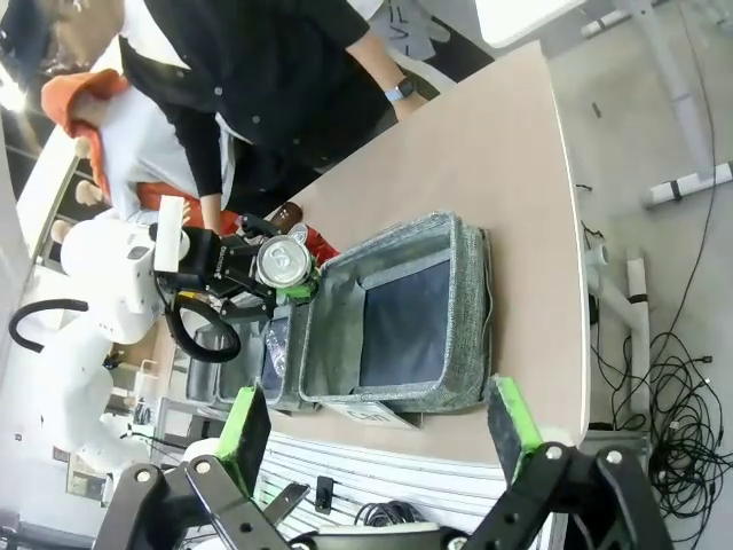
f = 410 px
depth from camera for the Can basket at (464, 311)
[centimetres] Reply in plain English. From where the picture was taken, the Can basket at (464, 311) is about 43.4 cm away.
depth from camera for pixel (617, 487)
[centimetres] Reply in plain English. From where the picture was taken, pixel (617, 487) is about 8.7 cm away.
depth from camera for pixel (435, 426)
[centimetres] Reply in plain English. From where the picture was taken, pixel (435, 426) is about 48.7 cm away.
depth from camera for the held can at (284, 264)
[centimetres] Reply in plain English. From where the picture was taken, the held can at (284, 264) is about 46.5 cm away.
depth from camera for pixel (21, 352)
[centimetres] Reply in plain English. From where the picture was taken, pixel (21, 352) is about 377.7 cm away.
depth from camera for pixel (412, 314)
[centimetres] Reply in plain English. From where the picture was taken, pixel (412, 314) is about 57.0 cm away.
